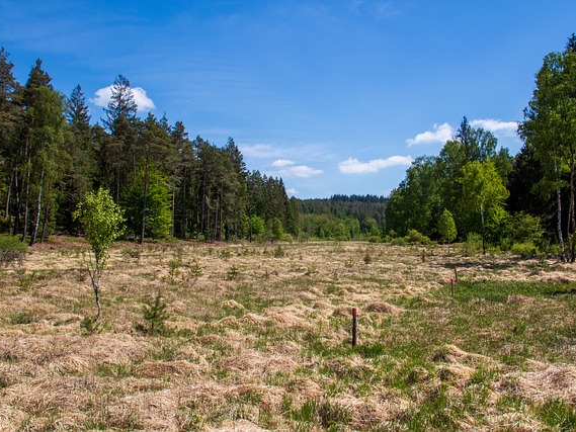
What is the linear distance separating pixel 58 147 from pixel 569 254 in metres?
49.8

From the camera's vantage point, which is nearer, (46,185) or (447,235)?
(46,185)

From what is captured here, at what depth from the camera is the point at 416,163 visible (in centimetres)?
7458

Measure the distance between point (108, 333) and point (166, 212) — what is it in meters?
44.8

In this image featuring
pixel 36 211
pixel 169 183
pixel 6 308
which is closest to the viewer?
pixel 6 308

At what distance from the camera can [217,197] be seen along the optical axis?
7197 cm

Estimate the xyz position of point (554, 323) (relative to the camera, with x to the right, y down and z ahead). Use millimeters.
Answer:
(8582, 3460, 11754)

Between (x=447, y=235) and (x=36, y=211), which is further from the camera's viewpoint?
(x=447, y=235)

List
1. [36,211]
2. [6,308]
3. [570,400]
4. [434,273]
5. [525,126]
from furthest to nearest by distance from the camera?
1. [36,211]
2. [525,126]
3. [434,273]
4. [6,308]
5. [570,400]

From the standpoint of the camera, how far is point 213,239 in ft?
217

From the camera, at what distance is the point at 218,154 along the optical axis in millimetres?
65298

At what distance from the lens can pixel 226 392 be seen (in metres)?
6.61

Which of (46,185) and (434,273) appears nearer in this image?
(434,273)

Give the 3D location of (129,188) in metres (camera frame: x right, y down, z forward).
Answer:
(-23.07, -3.96, 55.08)

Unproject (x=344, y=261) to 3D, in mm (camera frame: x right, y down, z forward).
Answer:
(5272, 4224, 34379)

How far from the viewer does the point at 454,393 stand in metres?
6.54

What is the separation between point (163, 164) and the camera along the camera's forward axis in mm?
52930

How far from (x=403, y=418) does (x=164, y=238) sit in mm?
53362

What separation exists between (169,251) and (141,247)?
514cm

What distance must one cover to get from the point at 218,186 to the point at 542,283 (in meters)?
56.5

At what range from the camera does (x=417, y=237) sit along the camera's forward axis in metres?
60.8

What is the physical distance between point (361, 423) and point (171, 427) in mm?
2819

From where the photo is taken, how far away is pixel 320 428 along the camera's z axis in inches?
221
